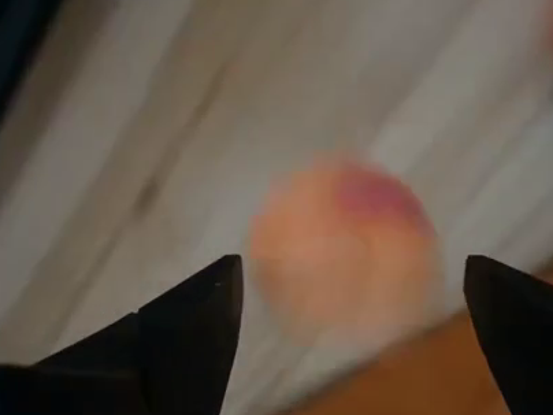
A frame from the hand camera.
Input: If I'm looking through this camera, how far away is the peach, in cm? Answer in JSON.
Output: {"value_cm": 22}
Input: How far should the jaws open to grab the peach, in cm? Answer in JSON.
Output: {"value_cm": 9}
